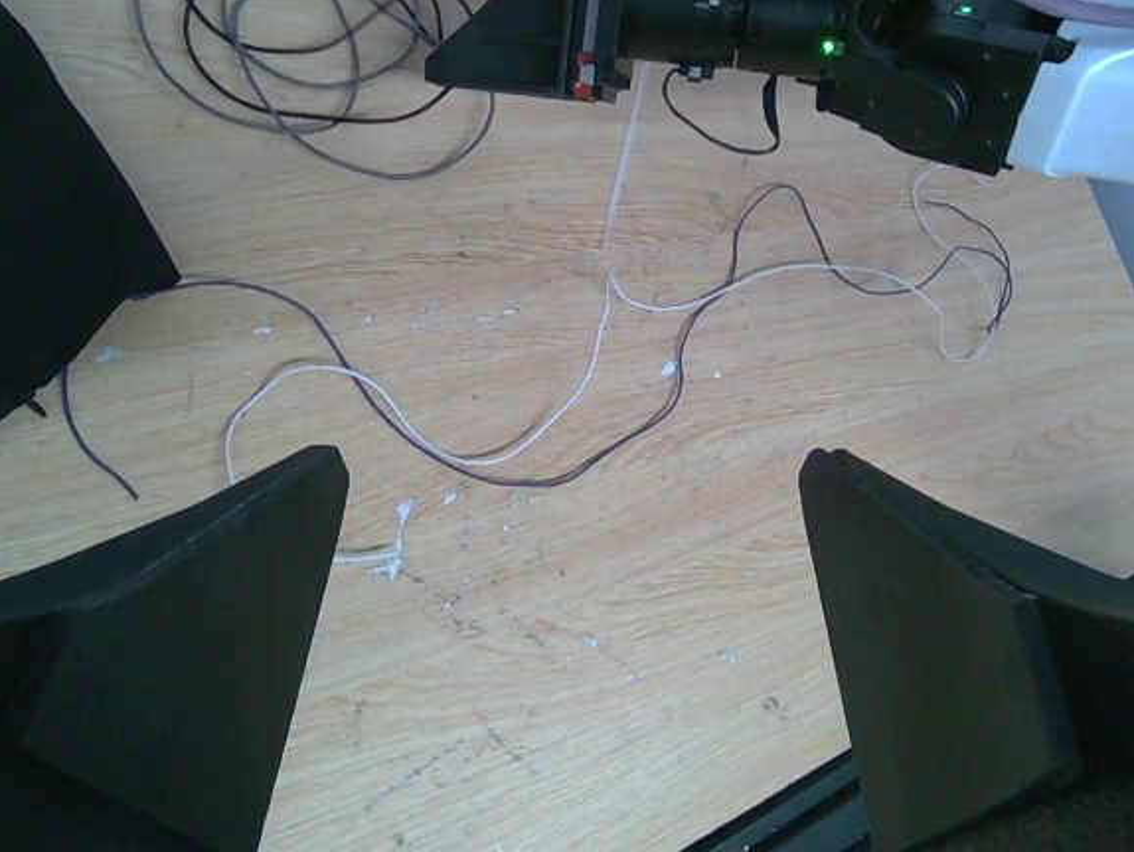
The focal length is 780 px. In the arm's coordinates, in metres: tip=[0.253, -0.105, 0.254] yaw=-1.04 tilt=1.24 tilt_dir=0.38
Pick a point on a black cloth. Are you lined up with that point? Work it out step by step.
Black cloth: at (46, 240)
Where the gripper would land if it went straight down: (338, 570)
Offset right in the image ≈ -0.138 m
Offset up in the image ≈ 0.128 m
Image right, in the arm's axes = (cos(yaw), sin(yaw)) = (cos(-1.04), sin(-1.04)) = (0.506, -0.862)
Image up, in the arm's axes = (-sin(yaw), cos(yaw)) = (0.862, 0.506)
Move = offset right · image right + offset up · image up = -0.138 · (0.506, -0.862) + 0.128 · (0.862, 0.506) = (0.041, 0.184) m
Goal = tip + move = (0.253, -0.105) + (0.041, 0.184) = (0.294, 0.079) m
Distance to move = √(0.041² + 0.184²) = 0.189 m
Lined up (within 0.02 m)? 0.189 ≥ 0.02, so no
